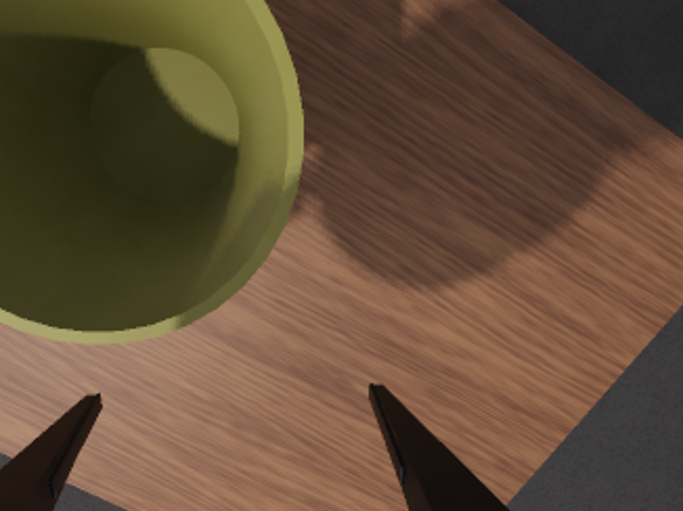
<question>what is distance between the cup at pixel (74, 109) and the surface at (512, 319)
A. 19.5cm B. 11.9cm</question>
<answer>A</answer>
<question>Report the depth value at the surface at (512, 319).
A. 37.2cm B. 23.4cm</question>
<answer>B</answer>
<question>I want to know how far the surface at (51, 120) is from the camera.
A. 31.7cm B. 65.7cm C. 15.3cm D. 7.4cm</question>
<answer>C</answer>
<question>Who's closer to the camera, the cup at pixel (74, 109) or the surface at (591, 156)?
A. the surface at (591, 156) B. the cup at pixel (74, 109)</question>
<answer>B</answer>
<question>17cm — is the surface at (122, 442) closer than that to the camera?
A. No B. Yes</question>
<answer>A</answer>
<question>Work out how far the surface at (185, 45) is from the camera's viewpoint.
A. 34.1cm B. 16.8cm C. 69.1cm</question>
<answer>B</answer>
